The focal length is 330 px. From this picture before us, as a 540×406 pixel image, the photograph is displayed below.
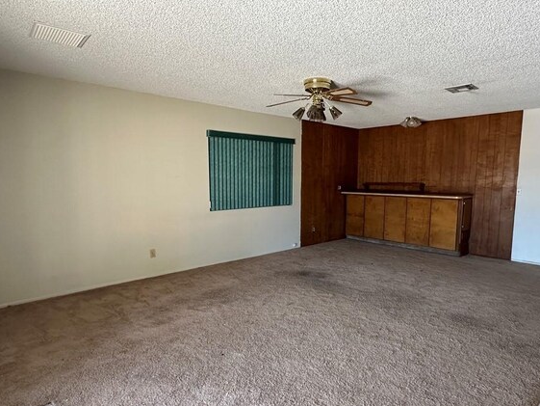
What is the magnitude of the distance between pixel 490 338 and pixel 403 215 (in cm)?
348

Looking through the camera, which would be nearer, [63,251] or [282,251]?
[63,251]

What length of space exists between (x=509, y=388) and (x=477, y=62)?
2.54 meters

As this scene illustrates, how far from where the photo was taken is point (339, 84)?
355 cm

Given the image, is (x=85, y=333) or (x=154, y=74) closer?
(x=85, y=333)

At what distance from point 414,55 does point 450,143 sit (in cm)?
353

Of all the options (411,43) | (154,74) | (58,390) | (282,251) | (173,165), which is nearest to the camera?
(58,390)

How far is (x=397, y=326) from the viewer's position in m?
2.74

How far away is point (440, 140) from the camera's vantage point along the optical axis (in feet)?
19.0

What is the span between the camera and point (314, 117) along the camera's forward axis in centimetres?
379

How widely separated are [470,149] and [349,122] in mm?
2077

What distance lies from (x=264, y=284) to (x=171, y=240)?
141 cm

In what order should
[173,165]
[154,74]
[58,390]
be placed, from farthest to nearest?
[173,165] → [154,74] → [58,390]

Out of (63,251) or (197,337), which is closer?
(197,337)

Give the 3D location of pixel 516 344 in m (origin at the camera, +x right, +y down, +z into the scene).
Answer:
(1.87, 1.08, 2.41)

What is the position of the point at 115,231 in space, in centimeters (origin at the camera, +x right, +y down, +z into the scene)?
(-180, 34, 395)

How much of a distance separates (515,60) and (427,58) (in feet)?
2.47

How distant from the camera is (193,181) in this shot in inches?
180

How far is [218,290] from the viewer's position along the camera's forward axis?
368 cm

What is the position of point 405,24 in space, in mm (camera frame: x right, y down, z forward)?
(902, -1178, 2193)

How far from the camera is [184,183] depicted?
14.7 ft

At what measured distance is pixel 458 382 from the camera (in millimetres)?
1973

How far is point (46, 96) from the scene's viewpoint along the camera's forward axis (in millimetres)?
3479
